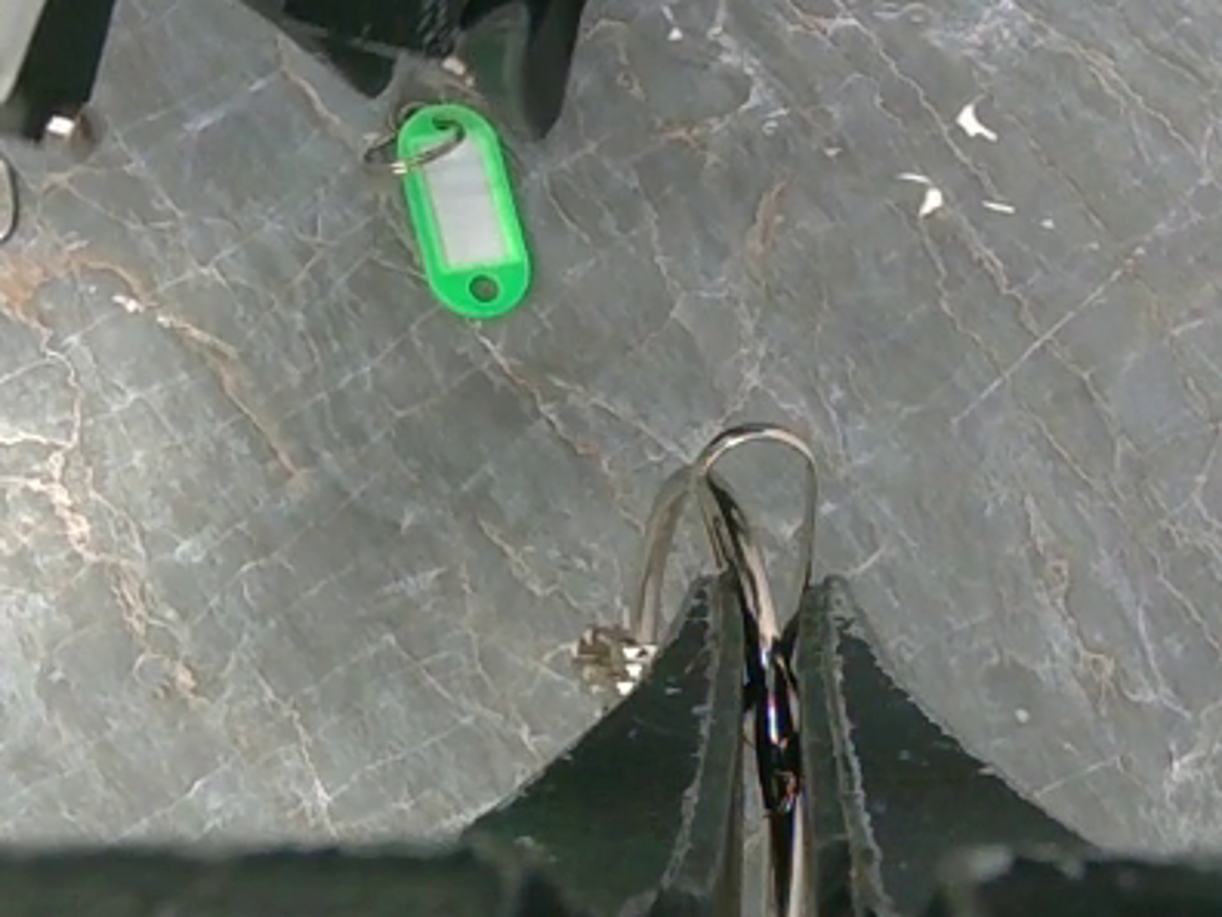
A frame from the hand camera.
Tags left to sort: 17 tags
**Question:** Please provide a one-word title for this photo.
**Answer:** Keyring

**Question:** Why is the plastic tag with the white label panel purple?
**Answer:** It is green, not purple.

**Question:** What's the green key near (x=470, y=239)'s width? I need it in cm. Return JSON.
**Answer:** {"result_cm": 2.3}

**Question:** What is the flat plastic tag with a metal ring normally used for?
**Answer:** It is normally used to label and identify keys.

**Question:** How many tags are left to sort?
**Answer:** There are 17 tags left to sort.

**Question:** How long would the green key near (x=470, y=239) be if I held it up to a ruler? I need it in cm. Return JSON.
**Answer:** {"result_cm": 4.9}

